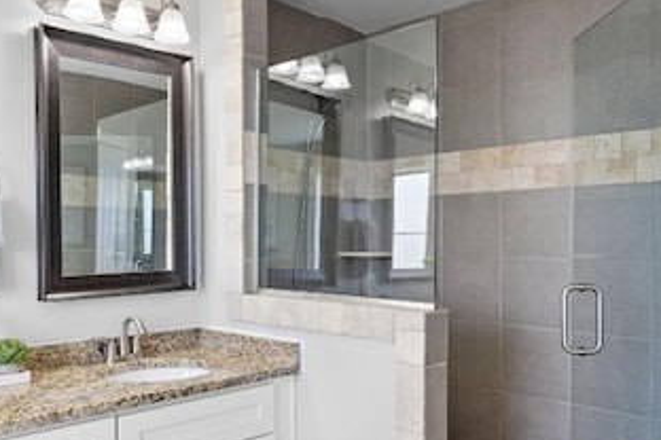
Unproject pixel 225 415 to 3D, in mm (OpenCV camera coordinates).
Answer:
(-349, 642, 1957)

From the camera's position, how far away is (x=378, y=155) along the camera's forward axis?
2.37 meters

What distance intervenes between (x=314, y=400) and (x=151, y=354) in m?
0.70

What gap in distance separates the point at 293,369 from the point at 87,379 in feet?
2.32

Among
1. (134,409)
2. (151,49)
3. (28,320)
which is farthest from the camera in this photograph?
(151,49)

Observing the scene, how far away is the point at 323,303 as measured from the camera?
7.05 feet

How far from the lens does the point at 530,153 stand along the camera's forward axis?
9.51ft

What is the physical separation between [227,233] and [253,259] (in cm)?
16

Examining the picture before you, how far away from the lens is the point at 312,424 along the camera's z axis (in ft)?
7.01

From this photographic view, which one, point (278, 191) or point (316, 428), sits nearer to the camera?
point (316, 428)

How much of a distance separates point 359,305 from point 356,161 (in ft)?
2.10

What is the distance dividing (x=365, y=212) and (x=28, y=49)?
1351 mm

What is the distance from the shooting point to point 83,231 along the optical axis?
7.16ft

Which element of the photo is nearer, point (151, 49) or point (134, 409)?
point (134, 409)

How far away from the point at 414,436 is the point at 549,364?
1.17 meters

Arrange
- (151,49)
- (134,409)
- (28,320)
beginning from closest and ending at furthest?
(134,409)
(28,320)
(151,49)

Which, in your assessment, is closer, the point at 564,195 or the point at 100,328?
the point at 100,328

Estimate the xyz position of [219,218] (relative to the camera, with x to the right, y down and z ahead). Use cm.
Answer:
(-48, 0, 256)

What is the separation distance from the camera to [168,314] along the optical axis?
2470 millimetres

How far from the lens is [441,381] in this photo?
191 cm

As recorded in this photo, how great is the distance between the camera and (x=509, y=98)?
2983mm

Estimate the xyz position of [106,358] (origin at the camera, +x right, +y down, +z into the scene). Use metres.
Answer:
(-0.84, 0.52, 2.19)

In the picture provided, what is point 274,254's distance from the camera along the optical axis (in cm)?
249
